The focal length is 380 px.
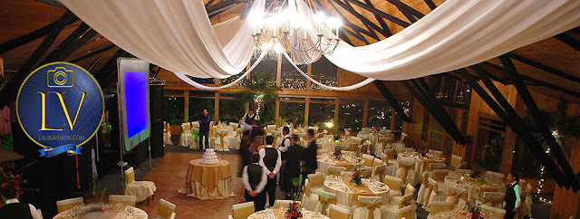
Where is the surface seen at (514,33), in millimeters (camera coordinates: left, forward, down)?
(-1084, 1836, -366)

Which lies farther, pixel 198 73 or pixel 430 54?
pixel 198 73

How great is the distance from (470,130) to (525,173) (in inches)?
63.9

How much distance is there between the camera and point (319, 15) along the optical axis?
15.6 feet

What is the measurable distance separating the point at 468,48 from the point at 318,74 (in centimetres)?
1282

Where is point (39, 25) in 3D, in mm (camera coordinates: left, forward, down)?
(3444, 5219, -1152)

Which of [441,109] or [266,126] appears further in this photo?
[266,126]

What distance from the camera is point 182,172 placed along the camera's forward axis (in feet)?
31.7

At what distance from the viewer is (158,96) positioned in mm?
10828

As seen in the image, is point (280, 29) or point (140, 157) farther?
point (140, 157)

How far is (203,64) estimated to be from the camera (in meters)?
3.54

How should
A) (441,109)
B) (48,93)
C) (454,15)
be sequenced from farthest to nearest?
(441,109) > (48,93) > (454,15)

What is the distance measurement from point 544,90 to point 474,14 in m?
7.28

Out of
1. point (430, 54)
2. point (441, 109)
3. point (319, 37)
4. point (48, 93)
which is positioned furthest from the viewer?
point (441, 109)

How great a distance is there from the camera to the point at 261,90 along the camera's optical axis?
1396 centimetres

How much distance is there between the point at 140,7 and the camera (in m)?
1.89

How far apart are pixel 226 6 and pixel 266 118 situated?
6528 millimetres

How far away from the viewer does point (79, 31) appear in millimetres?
5395

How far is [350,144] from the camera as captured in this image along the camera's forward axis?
10.9 meters

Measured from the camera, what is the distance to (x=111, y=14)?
1937mm

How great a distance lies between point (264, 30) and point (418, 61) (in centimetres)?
282

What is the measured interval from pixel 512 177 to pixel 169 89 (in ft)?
37.7

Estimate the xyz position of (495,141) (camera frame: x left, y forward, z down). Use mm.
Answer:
(-5254, 9719, 823)
